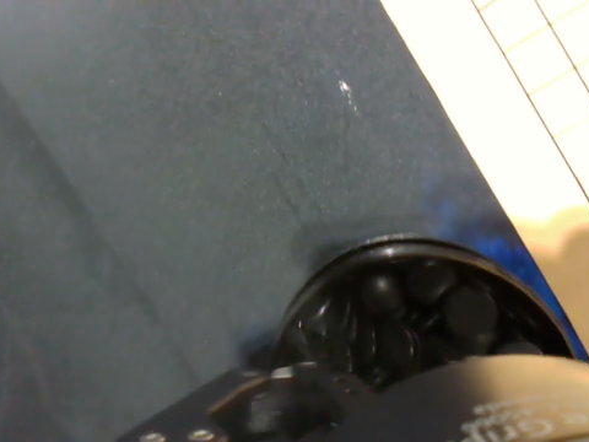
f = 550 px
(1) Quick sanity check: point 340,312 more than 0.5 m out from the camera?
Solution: Nope
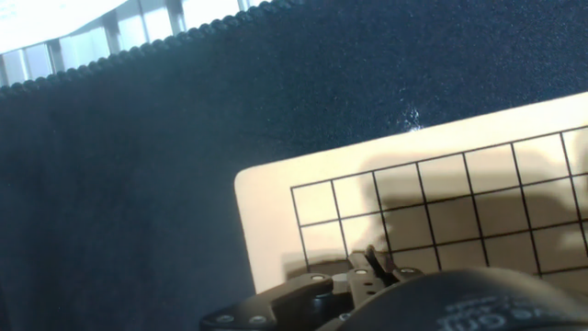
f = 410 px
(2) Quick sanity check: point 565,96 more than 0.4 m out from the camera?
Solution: Nope
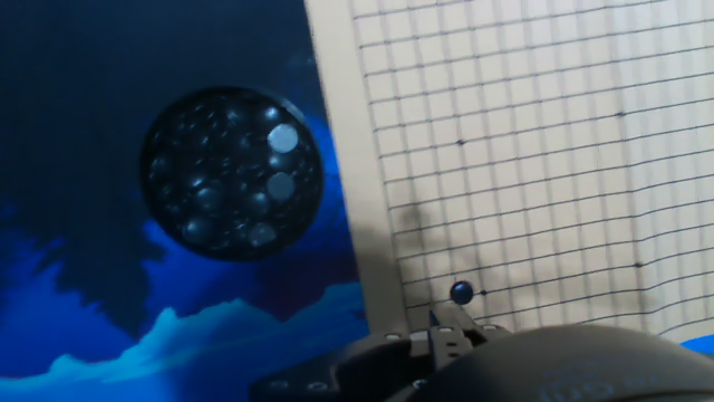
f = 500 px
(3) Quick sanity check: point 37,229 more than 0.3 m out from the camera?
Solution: Yep
